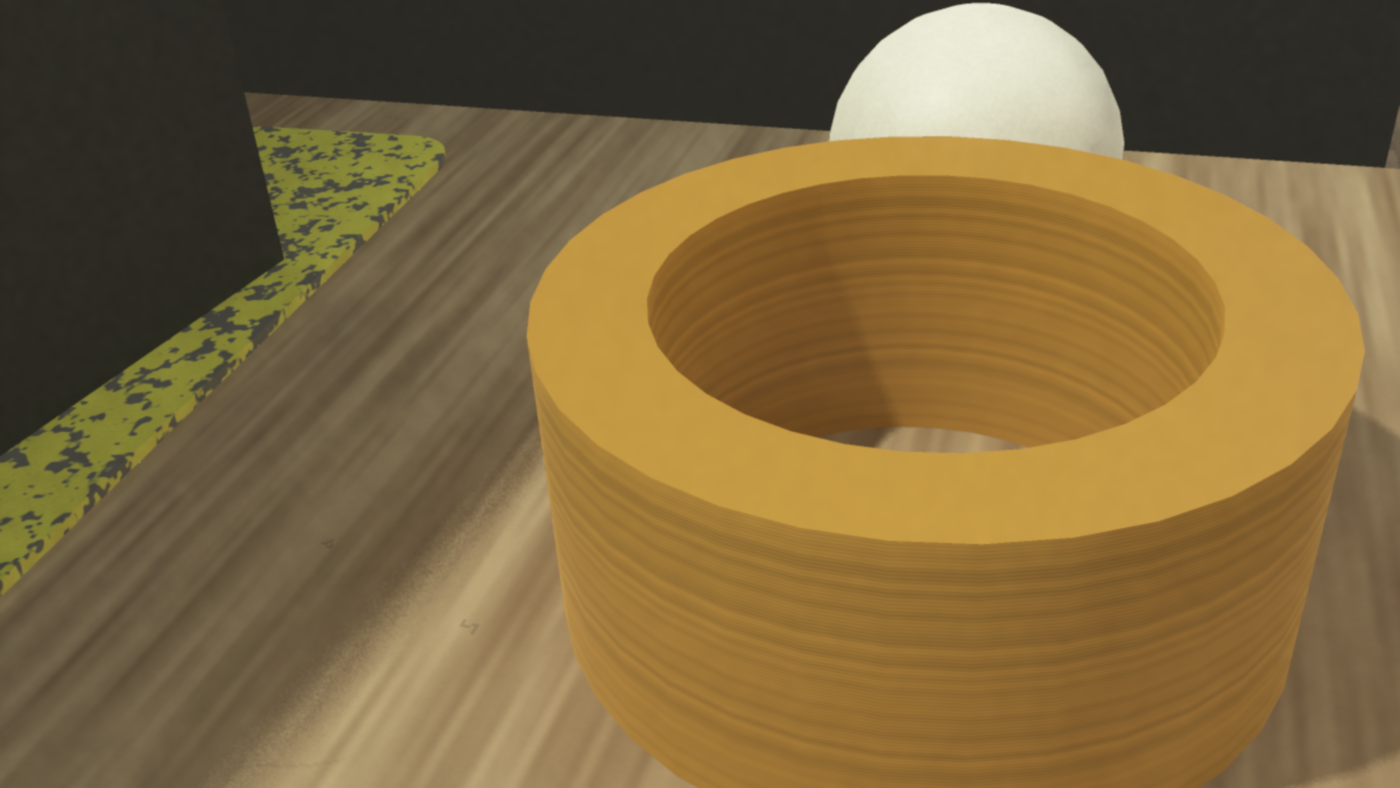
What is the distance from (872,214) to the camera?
0.22 meters

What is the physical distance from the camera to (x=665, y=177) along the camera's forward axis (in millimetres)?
340

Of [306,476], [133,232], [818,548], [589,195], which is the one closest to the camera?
[818,548]

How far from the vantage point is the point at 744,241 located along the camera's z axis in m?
0.21

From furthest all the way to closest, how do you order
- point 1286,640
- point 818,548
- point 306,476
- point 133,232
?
1. point 133,232
2. point 306,476
3. point 1286,640
4. point 818,548

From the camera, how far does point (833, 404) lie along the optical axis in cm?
23.9

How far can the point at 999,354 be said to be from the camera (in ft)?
0.76

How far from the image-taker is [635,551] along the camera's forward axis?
163 mm

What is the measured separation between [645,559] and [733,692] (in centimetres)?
1.9

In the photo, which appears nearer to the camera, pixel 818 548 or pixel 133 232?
pixel 818 548

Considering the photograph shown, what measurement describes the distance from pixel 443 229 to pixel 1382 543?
8.16 inches

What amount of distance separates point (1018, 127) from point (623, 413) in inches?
4.50

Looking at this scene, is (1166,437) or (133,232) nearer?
(1166,437)

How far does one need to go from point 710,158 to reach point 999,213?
0.14 m

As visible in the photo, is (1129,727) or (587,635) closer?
(1129,727)

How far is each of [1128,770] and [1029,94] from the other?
0.13 meters

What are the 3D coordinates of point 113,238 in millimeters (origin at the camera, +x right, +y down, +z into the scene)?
(-111, -29, 261)

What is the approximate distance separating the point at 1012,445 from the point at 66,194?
175 mm

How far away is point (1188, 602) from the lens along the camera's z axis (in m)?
0.15

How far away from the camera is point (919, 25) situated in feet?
0.85

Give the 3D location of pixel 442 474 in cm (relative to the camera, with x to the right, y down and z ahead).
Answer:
(-4.5, 1.4, 23.9)

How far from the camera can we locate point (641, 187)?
336mm

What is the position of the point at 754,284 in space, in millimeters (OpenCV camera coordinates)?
(9, -17, 220)
